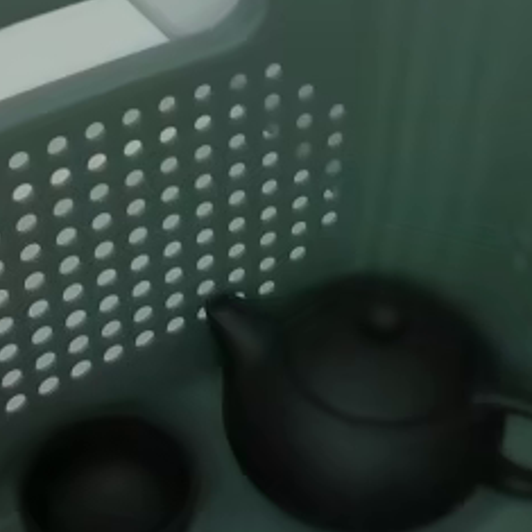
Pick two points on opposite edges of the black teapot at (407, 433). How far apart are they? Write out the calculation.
Actual span ≈ 7.4 cm
Opposite edges: (381, 278), (422, 523)
Apparent span = √((422 − 381)² + (523 − 278)²) = 248 px
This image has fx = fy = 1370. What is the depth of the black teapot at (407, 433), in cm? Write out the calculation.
Depth = focal length × actual span / apparent span = 1370 × 7.4 / 248 = 40.9 cm
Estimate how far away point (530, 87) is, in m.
0.365
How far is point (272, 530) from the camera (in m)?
0.393
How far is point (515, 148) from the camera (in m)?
0.383
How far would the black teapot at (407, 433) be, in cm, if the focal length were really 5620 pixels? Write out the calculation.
Depth = focal length × actual span / apparent span = 5620 × 7.4 / 248 = 167.7 cm
